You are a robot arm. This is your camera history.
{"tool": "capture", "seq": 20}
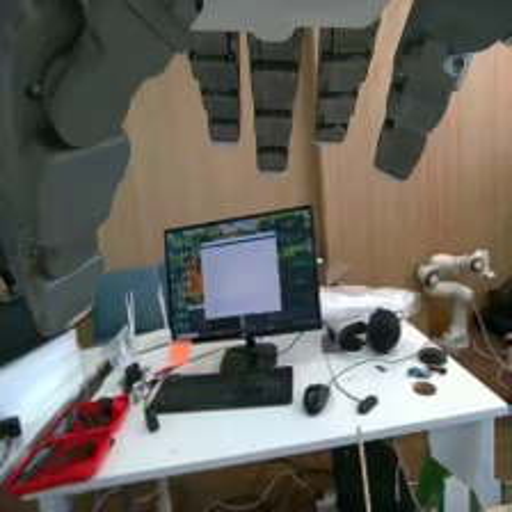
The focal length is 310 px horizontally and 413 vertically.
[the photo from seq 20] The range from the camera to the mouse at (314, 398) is 33.2 inches.
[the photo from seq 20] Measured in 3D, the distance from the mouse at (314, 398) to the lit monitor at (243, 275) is 16.0 inches.
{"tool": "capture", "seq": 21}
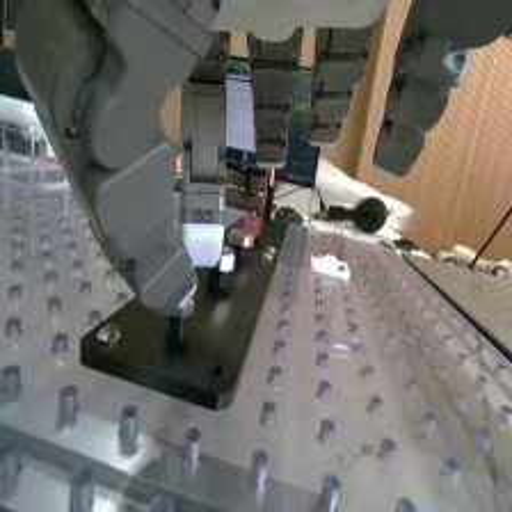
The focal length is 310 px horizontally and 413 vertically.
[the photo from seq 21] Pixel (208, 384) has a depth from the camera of 5.0 inches.
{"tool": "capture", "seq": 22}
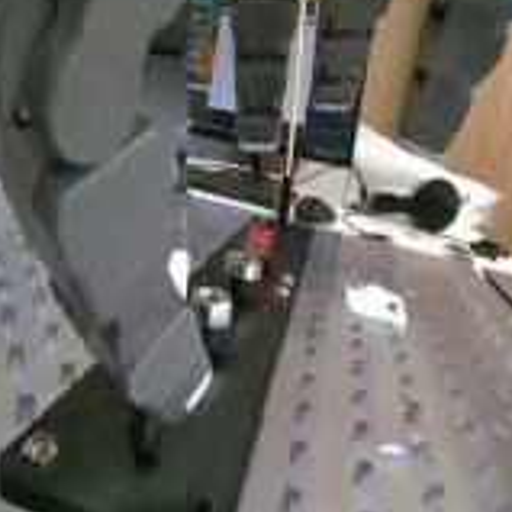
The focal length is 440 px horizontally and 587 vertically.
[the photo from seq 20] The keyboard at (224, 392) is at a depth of 37.7 inches.
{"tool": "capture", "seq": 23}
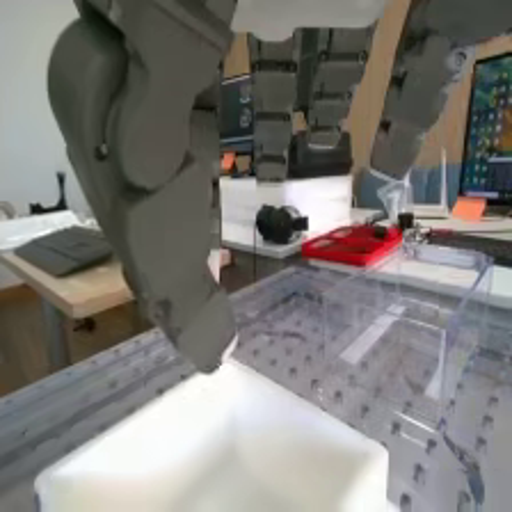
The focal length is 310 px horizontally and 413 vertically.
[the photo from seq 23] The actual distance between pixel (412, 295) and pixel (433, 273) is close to 1.3 inches.
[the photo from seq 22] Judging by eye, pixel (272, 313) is 10.0 inches from the camera.
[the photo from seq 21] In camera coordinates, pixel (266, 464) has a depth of 4.2 inches.
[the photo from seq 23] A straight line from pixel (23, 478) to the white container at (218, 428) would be 5.8 inches long.
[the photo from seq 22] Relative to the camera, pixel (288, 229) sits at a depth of 17.6 inches.
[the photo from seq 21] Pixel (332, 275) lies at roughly 12.4 inches from the camera.
